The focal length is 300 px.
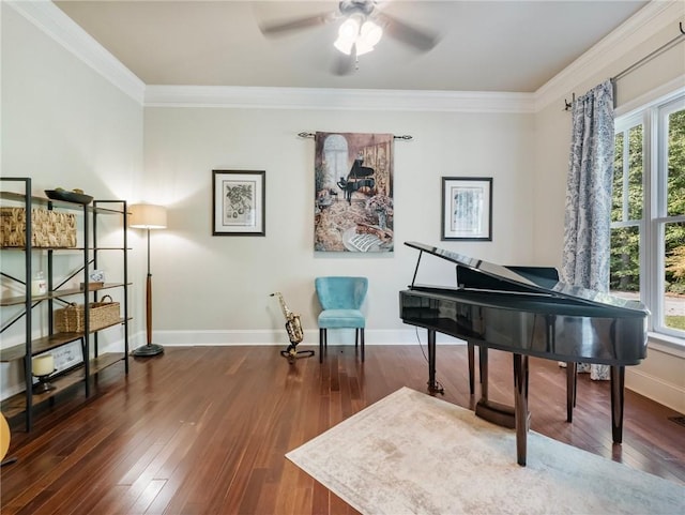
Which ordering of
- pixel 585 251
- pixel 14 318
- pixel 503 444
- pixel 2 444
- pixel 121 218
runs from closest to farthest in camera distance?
pixel 2 444
pixel 503 444
pixel 14 318
pixel 585 251
pixel 121 218

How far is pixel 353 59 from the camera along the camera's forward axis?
3004 mm

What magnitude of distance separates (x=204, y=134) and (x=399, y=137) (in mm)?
2389

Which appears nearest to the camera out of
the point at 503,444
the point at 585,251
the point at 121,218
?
the point at 503,444

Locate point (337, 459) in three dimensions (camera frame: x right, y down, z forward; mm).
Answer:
(-27, 1134, 1705)

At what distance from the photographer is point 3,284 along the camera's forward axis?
2182mm

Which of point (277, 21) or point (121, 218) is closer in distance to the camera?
point (277, 21)

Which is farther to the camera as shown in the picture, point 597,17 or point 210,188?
point 210,188

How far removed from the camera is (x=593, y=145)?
9.21 feet

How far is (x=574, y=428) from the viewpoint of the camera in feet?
6.65

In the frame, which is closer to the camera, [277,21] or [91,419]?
[91,419]

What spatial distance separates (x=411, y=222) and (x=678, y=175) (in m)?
2.29

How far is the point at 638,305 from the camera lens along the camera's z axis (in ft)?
5.22

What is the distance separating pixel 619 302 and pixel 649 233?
1.44 m

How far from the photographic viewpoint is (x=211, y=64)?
3176 mm

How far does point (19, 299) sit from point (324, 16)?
2906 millimetres

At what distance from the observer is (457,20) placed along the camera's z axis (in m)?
2.52

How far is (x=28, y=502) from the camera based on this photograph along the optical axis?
1.42m

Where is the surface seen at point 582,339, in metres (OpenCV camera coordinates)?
(1.15, 0.39, 1.45)

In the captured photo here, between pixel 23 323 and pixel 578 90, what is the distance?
5.44 metres

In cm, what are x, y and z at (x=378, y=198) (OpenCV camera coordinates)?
(44, -72, 374)

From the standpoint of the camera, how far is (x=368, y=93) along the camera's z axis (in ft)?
12.1

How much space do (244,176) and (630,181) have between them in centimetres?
394
